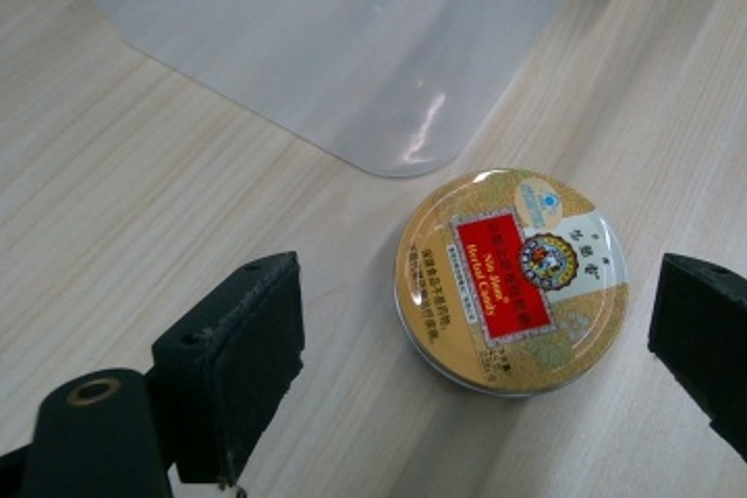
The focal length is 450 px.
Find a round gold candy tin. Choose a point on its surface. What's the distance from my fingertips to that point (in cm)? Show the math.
Where the fingertips would meet: at (478, 275), depth ≈ 11.2 cm
Round gold candy tin: at (513, 270), depth ≈ 13.5 cm
Ahead = object depth - fingertip depth = 13.5 - 11.2 = 2.3 cm
Right of the fingertips ≈ 1.3 cm
Down from the fingertips ≈ 0.0 cm
Distance = √(ahead² + right² + down²) = √(2.3² + 1.3² + 0.0²) = 2.6 cm
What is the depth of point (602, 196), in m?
0.171
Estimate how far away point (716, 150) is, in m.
0.180
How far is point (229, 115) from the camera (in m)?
0.183
